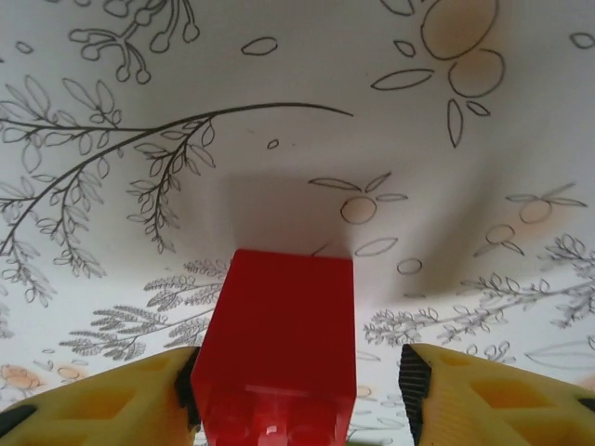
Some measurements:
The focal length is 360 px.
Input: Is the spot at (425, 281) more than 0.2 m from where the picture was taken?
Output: nope
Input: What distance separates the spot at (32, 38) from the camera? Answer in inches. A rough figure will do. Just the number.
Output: 3
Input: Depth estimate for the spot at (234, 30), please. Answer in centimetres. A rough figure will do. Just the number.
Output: 7
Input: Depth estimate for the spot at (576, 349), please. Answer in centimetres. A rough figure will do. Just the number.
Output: 11
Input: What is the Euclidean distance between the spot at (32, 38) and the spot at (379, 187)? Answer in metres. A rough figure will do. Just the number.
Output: 0.08
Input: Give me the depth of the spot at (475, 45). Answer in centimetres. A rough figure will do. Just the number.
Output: 6
